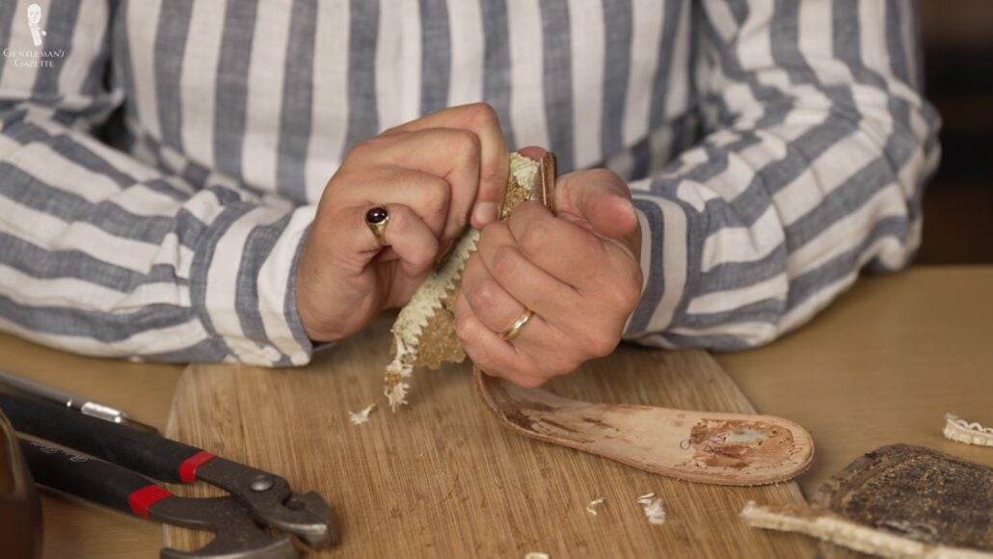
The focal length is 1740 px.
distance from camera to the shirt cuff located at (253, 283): 78.8 centimetres
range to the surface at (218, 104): 89.6 centimetres
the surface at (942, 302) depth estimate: 83.1 centimetres
